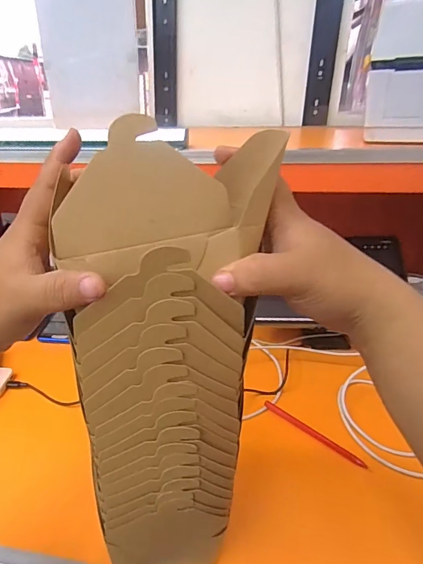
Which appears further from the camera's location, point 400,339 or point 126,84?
point 126,84

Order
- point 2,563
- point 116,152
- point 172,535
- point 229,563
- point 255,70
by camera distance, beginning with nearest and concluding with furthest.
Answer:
point 116,152, point 172,535, point 2,563, point 229,563, point 255,70

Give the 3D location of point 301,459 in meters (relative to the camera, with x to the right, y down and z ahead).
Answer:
(0.106, 0.215, 0.487)

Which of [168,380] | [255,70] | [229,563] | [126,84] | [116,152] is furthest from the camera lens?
[255,70]

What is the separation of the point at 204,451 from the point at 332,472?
0.911 feet

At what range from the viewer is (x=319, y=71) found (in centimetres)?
78.3

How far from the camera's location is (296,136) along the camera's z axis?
83.5cm

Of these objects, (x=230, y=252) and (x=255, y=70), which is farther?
(x=255, y=70)

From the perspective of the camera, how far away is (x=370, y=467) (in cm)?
45.9

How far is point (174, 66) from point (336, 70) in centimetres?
29.5

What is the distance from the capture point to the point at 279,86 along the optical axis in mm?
796

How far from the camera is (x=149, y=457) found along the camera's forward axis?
0.251 meters

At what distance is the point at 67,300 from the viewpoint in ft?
0.659

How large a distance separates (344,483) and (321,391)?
0.142m

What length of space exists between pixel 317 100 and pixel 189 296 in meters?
0.713

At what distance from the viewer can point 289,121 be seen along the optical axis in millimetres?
816

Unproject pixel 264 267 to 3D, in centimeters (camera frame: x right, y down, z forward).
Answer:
(2.6, -0.7, 21.6)

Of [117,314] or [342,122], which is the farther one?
[342,122]

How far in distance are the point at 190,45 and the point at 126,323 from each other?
0.725 meters

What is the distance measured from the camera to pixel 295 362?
643mm

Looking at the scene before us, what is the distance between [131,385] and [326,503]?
33.8 cm

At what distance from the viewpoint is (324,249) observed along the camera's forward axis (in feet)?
0.759

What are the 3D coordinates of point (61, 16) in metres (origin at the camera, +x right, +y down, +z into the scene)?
(-0.222, -0.388, 0.599)
